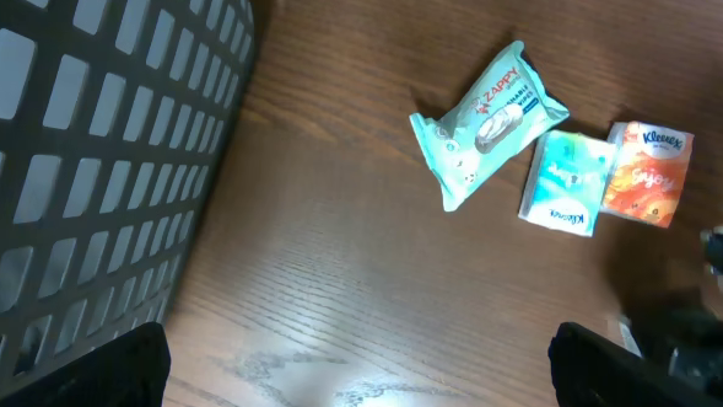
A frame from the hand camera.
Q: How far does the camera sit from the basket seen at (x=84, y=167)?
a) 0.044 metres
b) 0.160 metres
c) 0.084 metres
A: b
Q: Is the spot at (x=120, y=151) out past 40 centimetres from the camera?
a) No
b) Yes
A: a
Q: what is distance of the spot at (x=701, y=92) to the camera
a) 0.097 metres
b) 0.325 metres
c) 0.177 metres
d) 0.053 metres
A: b
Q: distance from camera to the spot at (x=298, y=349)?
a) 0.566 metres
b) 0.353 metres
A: b
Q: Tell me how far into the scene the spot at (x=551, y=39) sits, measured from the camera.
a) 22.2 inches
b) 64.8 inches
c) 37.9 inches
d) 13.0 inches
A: d
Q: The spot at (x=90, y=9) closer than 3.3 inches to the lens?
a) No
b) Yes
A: a
